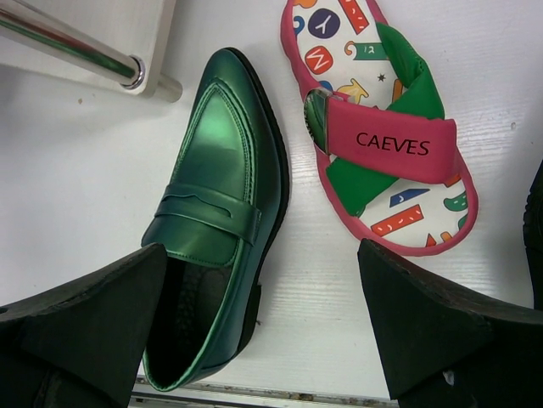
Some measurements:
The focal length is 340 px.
viewer distance to the flip-flop located at (349, 71): 273mm
the glossy dark green loafer located at (219, 216) end-to-end length: 272mm
grip width for the glossy dark green loafer located at (219, 216): 107mm
